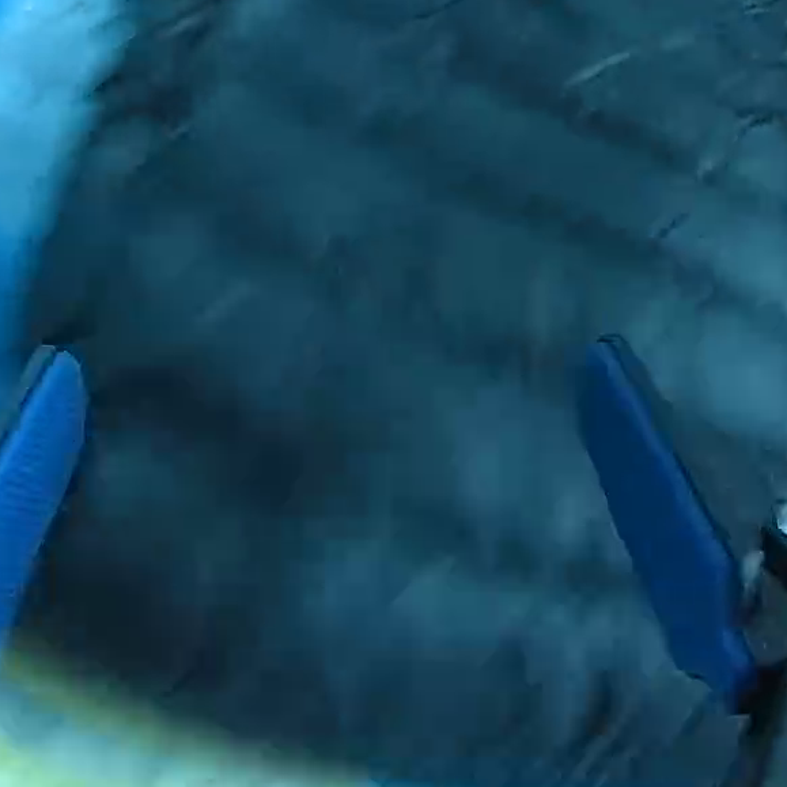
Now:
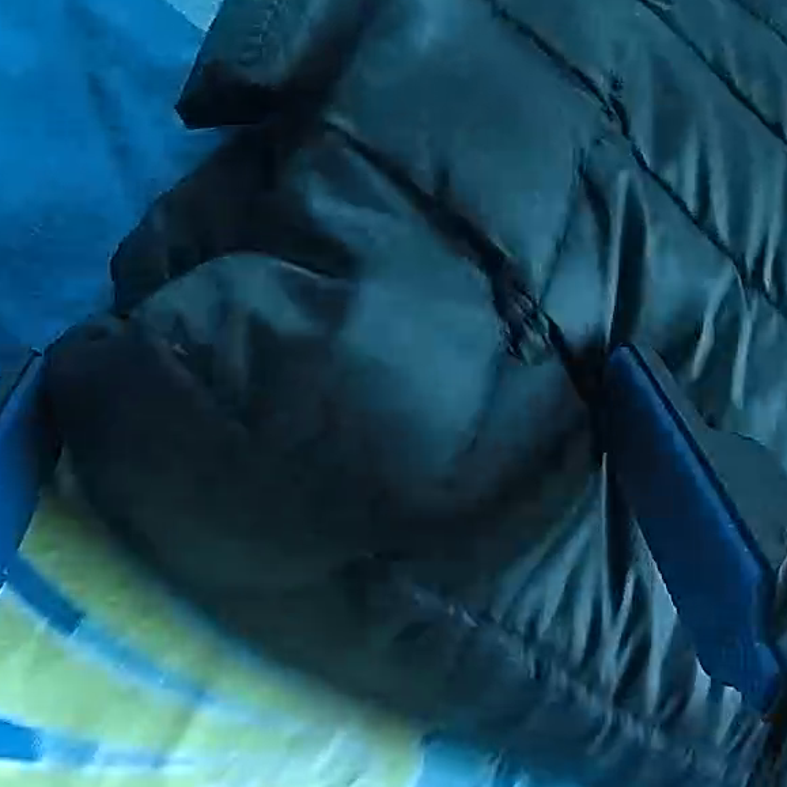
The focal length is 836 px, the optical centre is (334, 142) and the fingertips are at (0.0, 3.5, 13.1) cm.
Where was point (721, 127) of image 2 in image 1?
[480, 246]
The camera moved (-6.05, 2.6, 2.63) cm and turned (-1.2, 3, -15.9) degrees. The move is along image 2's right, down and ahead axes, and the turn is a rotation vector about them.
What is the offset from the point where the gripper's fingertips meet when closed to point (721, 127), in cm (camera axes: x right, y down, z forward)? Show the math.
Match in image 1: (480, 246)
Lens distortion: too large to triangulate
Estimated depth ≈ 15.8 cm
Right of the camera ≈ 7.9 cm
Down from the camera ≈ -0.3 cm
Offset = (right, down, depth) − fingertips = (7.9, -0.3, 15.8) − (0.0, 3.5, 13.1) = (7.9, -3.8, 2.7) cm
Between the fingers? no
